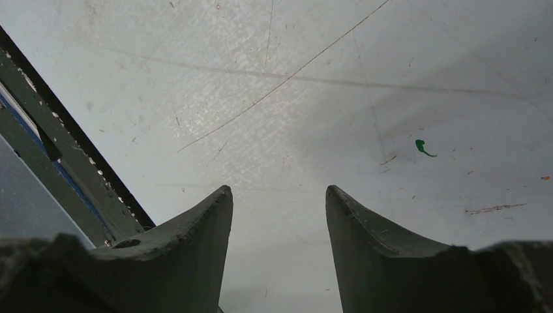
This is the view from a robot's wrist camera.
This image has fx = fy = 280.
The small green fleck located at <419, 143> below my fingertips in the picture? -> No.
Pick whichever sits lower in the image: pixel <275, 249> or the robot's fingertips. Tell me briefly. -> Pixel <275, 249> is lower in the image.
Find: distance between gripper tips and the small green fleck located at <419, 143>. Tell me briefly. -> 77 mm in a straight line.
